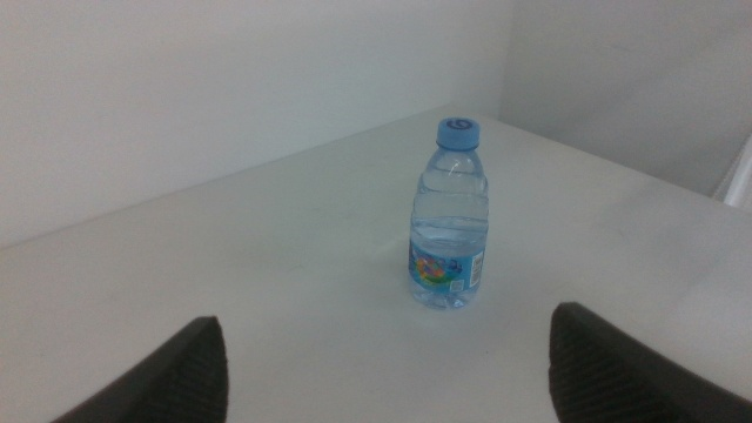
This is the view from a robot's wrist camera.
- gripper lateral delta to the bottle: 5.5 cm right
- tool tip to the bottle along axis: 29.4 cm
